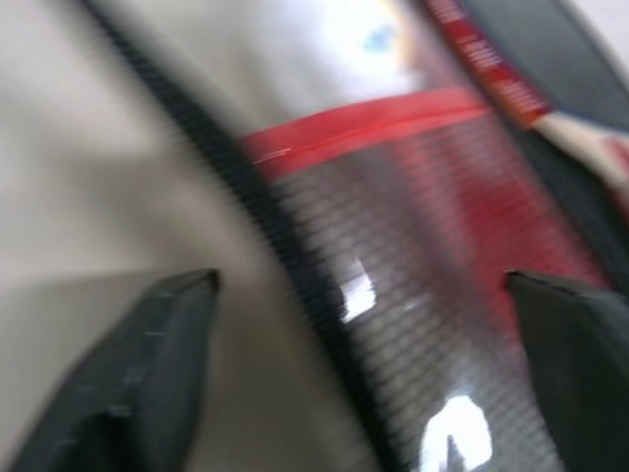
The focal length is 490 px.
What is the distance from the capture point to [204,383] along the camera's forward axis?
3.36 inches

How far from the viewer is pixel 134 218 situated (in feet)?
0.369

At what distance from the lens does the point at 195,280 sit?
3.56 inches

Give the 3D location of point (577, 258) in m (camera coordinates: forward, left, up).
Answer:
(0.140, -0.077, -0.007)

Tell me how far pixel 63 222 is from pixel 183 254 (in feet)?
0.087

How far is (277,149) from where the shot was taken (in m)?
0.107

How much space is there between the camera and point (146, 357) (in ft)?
0.221

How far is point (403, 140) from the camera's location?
0.127 m

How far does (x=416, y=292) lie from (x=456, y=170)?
0.141ft

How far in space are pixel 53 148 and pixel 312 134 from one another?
0.198 ft

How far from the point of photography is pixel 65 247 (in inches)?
4.10

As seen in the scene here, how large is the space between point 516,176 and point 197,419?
11.6cm

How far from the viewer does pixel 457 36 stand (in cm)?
17.4

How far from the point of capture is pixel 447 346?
0.354 ft

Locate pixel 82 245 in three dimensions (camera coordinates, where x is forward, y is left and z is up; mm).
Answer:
(106, 50, -2)

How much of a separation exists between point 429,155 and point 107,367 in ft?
0.315

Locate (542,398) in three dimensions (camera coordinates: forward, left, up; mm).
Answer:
(84, -40, -29)
